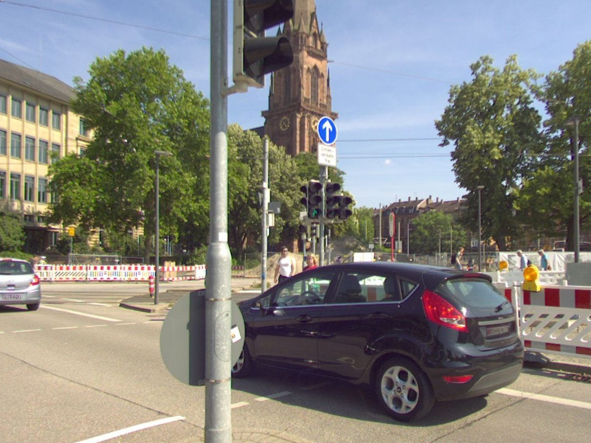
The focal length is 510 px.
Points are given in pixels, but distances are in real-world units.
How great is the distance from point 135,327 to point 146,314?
3.46 m

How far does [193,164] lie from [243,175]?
22.2 ft

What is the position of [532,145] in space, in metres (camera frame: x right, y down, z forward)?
(20.59, -6.41, 43.86)

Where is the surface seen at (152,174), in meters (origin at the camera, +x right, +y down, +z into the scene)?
(-12.33, -3.91, 44.70)

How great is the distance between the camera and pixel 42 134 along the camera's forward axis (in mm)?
60176

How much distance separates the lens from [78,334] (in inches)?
395

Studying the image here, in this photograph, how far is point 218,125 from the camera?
313 cm

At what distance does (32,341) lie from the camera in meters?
9.00

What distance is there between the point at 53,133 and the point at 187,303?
51518 mm

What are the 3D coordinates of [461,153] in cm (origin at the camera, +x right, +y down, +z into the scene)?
(1532, -609, 4671)

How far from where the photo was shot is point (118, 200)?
4573cm

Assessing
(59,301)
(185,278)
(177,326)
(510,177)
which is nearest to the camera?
(177,326)

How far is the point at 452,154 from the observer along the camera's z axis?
49.2 metres

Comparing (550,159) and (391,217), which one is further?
(550,159)

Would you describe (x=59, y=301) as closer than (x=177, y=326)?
No

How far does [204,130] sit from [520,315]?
2.88 metres

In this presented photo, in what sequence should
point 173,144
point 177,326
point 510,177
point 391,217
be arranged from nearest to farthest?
point 177,326
point 391,217
point 510,177
point 173,144

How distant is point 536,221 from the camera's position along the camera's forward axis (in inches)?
1797

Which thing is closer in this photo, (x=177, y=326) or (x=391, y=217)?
(x=177, y=326)

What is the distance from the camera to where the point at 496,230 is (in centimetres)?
4586

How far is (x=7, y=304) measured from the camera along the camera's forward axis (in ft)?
42.4

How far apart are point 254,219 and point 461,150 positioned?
2249 centimetres

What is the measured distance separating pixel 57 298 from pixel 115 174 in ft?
96.6
